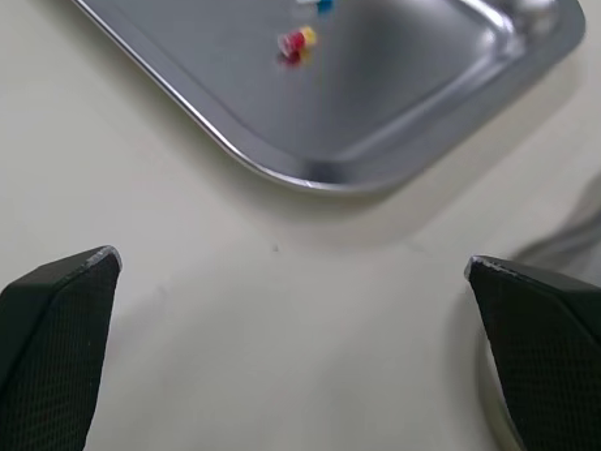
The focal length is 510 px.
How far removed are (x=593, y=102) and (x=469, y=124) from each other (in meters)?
0.098

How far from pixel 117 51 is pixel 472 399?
7.60 inches

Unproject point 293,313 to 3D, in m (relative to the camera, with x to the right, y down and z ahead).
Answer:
(-0.002, 0.029, 0.163)

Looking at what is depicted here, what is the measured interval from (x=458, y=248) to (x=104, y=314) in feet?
0.438

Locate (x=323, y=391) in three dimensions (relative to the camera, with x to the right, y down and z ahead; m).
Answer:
(0.007, 0.050, 0.152)

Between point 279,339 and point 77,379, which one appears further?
point 279,339

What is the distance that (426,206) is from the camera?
7.68 inches

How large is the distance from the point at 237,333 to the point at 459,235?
8.9cm

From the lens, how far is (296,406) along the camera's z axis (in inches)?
5.84

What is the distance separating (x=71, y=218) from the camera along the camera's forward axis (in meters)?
0.168

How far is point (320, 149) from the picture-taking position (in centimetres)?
20.0

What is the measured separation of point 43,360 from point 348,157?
15.2 centimetres

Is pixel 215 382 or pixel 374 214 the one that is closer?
pixel 215 382

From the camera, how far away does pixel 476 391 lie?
160 mm

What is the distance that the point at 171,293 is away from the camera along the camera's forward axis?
0.523 ft

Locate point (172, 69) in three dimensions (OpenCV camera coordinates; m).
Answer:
(-0.046, -0.056, 0.179)

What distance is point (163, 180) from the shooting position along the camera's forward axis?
18.3cm

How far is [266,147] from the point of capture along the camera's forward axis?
0.550 feet

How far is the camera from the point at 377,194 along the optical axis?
0.194 m

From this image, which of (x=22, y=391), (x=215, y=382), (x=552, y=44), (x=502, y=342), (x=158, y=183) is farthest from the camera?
(x=552, y=44)

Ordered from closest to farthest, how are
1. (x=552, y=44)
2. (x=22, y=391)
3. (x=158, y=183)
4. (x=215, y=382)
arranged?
(x=22, y=391) → (x=215, y=382) → (x=158, y=183) → (x=552, y=44)

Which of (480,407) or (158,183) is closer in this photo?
(480,407)

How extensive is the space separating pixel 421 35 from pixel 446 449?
192 mm
